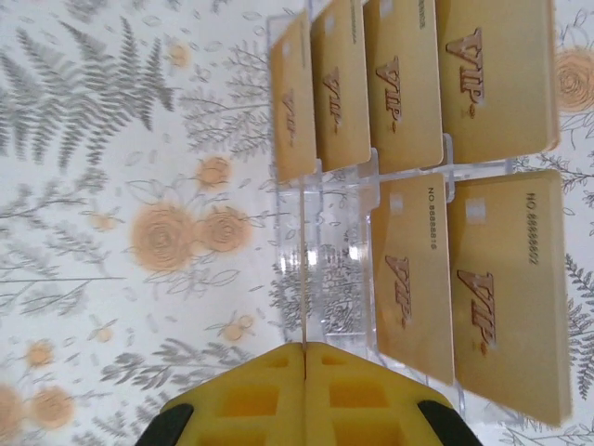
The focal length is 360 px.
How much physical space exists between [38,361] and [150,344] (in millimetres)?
82

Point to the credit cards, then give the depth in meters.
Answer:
(408, 84), 0.153 meters

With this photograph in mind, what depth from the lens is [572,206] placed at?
22.8 centimetres

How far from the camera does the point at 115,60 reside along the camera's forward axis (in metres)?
0.241

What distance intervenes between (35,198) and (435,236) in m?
0.258

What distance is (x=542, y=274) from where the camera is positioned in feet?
0.405

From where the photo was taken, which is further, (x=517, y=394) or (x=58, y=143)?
(x=58, y=143)

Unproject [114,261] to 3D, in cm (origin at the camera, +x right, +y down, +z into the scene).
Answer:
(-12.6, 2.6, 24.5)

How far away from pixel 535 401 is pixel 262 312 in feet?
0.514

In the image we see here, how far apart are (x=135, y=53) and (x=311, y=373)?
0.811 feet

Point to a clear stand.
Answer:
(345, 185)

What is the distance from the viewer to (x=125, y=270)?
244 millimetres

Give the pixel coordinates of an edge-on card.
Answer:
[304, 279]

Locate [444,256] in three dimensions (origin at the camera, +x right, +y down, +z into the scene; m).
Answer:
(0.057, 0.013, 0.143)

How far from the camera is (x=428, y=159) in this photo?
0.147 metres

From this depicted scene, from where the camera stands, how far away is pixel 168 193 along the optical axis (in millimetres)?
241

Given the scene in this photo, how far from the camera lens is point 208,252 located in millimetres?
241

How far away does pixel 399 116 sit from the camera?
15.9 cm

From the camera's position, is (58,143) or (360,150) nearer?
(360,150)

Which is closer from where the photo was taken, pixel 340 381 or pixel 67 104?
pixel 340 381
